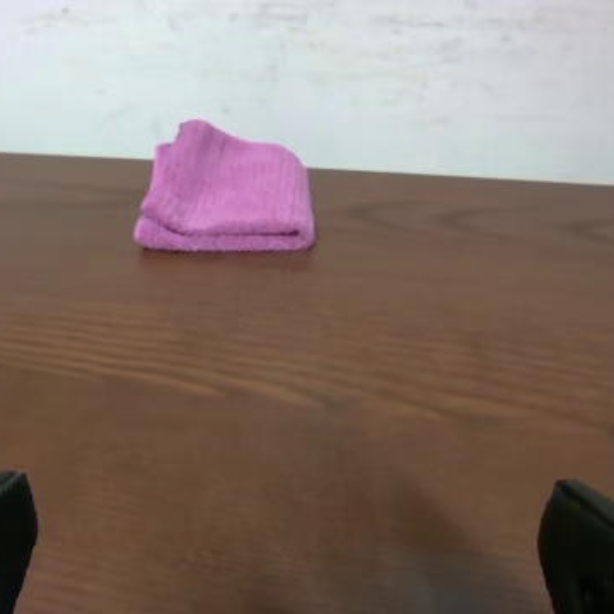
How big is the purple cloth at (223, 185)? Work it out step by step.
Real size: about 14.1 cm
Endpoints: (150, 185), (307, 185)
Apparent size = 307 - 150 = 157 px
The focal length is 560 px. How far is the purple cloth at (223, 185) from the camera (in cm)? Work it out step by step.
Distance from the camera = focal length * real size / apparent size = 560 * 14.1 / 157 = 50.3 cm
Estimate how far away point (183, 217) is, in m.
0.481
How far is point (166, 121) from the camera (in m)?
0.651
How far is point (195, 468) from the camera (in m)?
0.294
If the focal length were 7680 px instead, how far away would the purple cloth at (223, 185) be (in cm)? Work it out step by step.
Distance from the camera = focal length * real size / apparent size = 7680 * 14.1 / 157 = 689.7 cm
